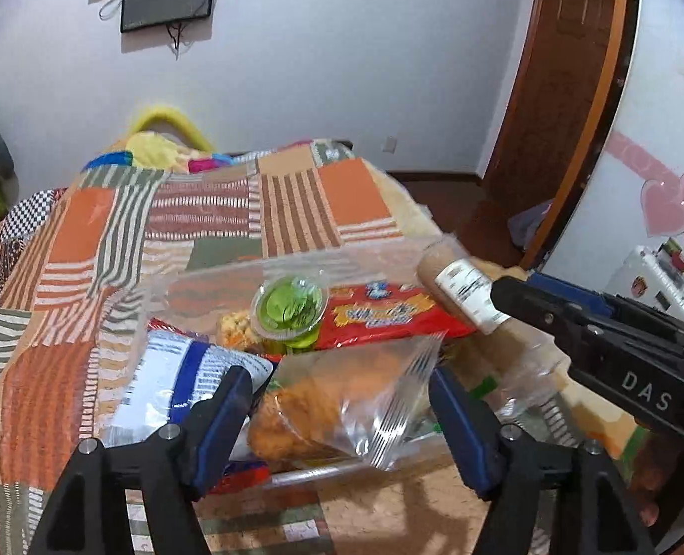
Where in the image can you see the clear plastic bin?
[312,473]

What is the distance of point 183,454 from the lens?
2.51 inches

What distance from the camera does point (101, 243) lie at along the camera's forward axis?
40.2 centimetres

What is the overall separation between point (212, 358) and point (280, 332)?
0.206 ft

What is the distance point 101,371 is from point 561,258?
142.4cm

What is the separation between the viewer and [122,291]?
1.072 ft

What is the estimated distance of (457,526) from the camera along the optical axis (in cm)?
13.9

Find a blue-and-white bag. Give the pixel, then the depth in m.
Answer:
(182,383), 0.119 m

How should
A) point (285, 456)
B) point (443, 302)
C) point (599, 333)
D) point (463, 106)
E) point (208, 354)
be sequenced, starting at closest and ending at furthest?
point (599, 333) < point (285, 456) < point (208, 354) < point (443, 302) < point (463, 106)

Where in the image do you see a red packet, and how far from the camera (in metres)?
(381, 318), 0.179 metres

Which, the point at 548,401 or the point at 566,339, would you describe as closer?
the point at 566,339

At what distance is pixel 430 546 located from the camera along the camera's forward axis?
12.9cm

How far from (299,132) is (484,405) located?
158.6 cm

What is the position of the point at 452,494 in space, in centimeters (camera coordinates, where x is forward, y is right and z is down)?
(15.8, 7.4, 14.4)

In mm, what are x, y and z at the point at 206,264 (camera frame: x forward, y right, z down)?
(396, -186, -20)

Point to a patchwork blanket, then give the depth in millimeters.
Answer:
(292,208), 531 millimeters

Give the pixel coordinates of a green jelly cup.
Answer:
[289, 308]

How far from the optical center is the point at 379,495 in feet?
0.521

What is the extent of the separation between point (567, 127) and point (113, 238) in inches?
80.64

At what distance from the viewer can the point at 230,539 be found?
130 millimetres

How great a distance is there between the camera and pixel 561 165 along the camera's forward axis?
1.372 m

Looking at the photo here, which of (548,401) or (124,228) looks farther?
(124,228)
